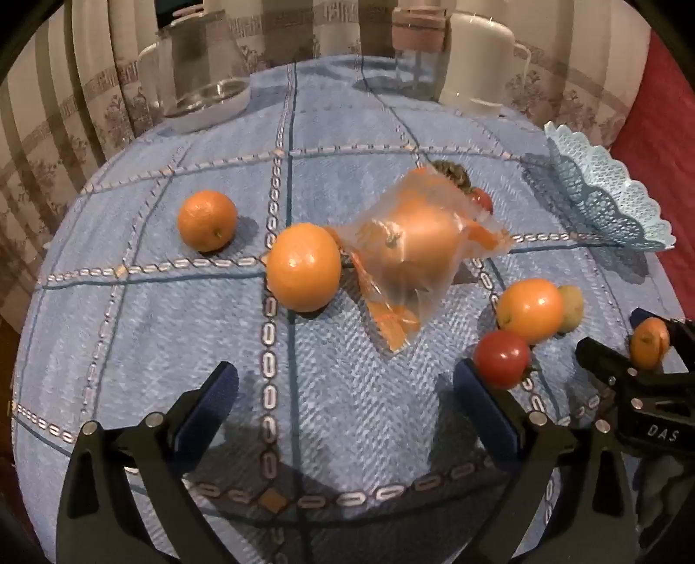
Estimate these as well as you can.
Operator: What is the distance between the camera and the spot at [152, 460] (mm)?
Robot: 43 mm.
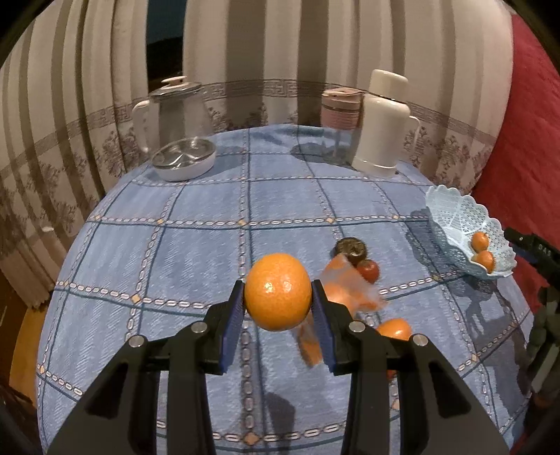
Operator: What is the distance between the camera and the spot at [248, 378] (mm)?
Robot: 152 mm.
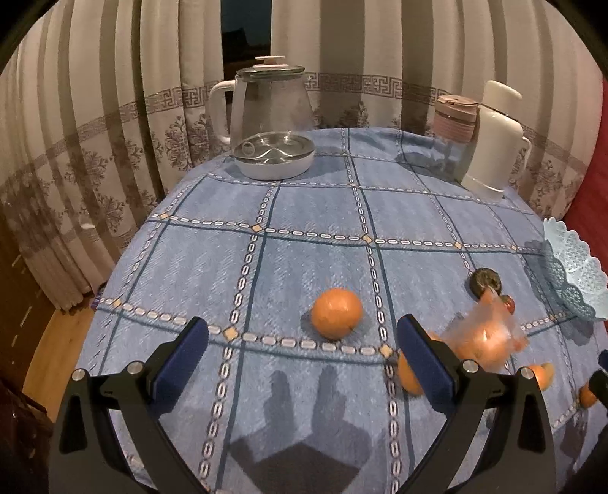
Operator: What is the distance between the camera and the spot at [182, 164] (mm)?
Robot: 479 mm.
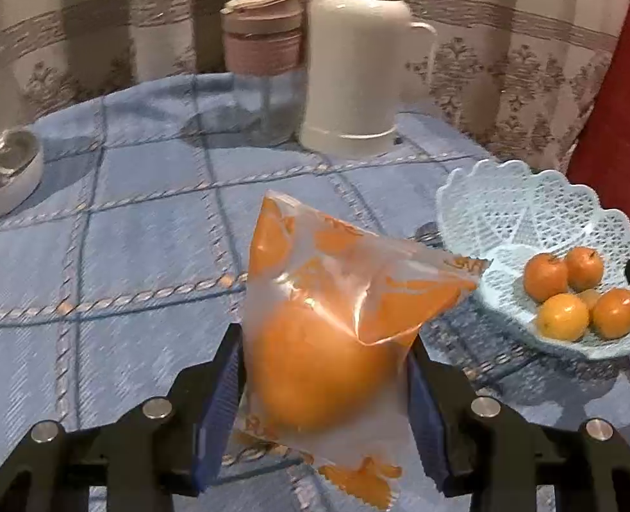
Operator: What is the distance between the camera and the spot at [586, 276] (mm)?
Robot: 274 mm.
